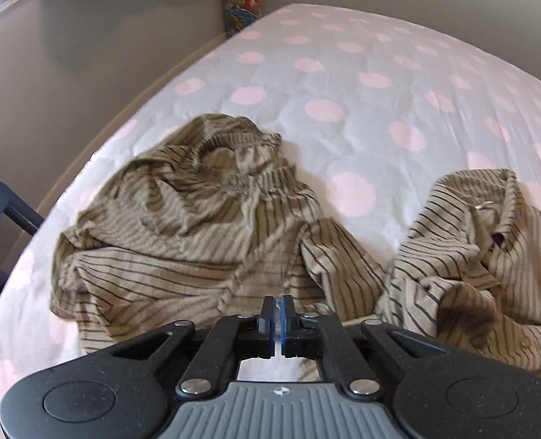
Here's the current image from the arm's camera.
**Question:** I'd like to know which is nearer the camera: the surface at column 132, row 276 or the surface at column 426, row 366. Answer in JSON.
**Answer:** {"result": "surface at column 426, row 366"}

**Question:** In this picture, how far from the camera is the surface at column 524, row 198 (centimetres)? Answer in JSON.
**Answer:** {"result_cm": 32.6}

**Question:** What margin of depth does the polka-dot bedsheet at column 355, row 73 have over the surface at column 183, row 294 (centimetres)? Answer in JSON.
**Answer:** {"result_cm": 25.3}

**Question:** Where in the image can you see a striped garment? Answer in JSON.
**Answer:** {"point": [187, 224]}

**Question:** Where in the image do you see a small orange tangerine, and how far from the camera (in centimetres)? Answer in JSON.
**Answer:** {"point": null, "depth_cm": null}

